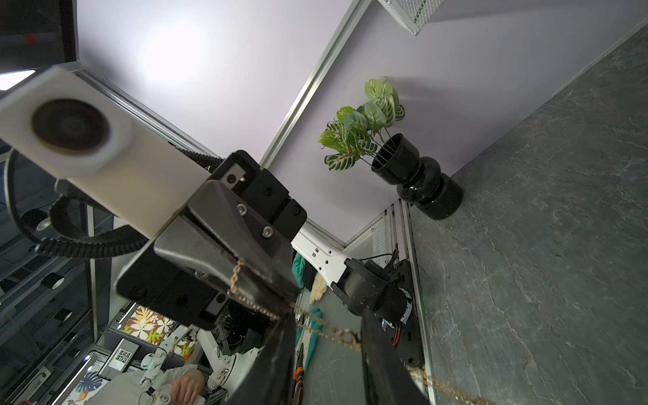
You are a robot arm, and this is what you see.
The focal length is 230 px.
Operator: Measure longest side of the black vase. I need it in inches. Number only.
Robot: 7.6
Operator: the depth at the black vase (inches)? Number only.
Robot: 17.9
